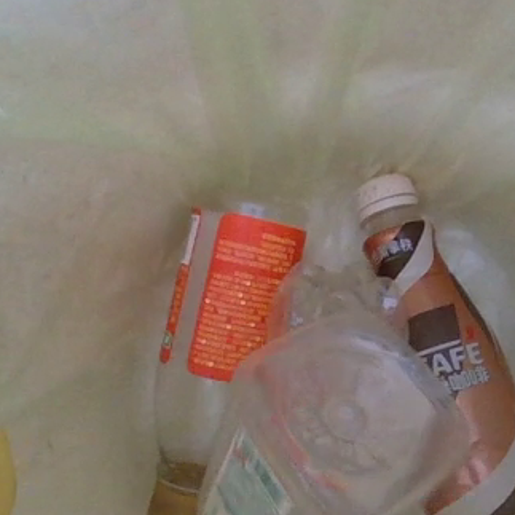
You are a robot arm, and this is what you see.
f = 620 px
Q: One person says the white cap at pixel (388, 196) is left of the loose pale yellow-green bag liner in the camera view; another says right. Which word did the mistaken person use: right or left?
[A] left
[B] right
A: A
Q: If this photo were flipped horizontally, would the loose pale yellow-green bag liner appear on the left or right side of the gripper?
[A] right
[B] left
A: A
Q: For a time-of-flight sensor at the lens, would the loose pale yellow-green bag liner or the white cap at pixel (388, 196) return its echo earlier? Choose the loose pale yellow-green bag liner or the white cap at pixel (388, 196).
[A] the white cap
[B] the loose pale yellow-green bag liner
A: B
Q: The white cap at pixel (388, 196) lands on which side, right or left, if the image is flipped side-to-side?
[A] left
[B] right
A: A
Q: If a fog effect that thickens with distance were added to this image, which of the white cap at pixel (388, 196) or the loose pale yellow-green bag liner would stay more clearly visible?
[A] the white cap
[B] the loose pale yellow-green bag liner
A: B
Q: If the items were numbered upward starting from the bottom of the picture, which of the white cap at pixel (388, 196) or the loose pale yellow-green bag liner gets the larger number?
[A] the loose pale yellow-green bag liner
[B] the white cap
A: A
